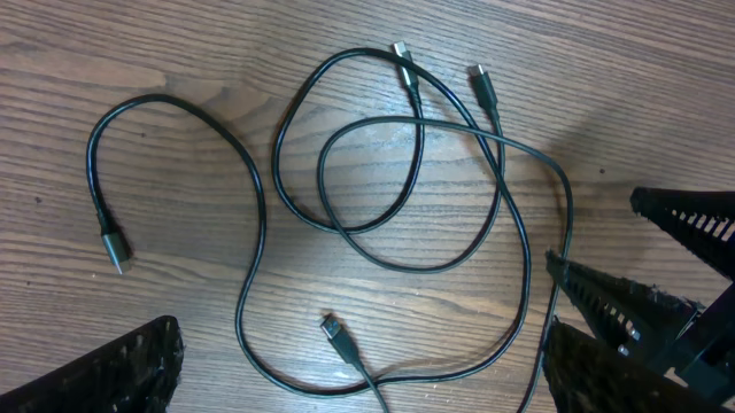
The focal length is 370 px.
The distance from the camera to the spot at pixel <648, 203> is 25.8 cm.
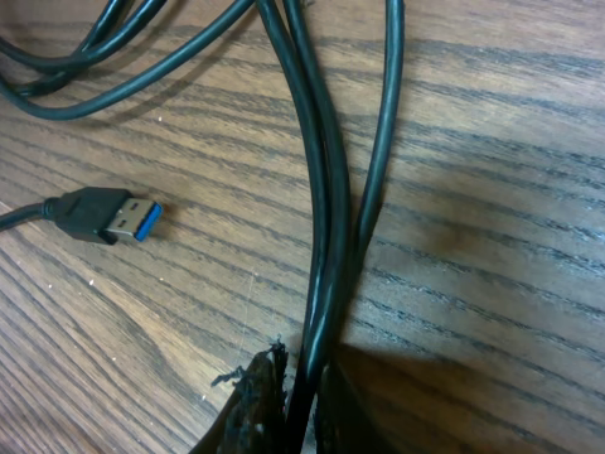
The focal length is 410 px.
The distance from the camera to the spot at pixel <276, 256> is 11.2 cm.
